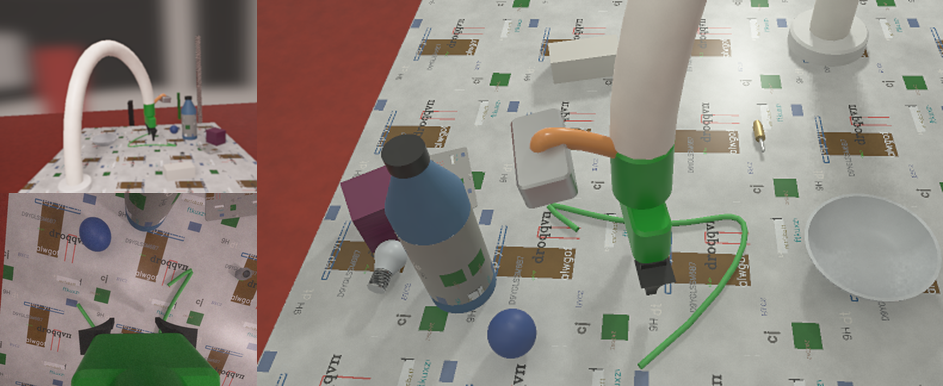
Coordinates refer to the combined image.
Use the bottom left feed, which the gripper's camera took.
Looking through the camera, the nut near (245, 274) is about 15.1 cm away.
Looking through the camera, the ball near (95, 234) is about 11.3 cm away.
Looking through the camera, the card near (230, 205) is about 14.1 cm away.
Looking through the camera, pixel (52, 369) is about 18.1 cm away.
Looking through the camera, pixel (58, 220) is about 14.7 cm away.
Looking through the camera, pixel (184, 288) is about 15.8 cm away.
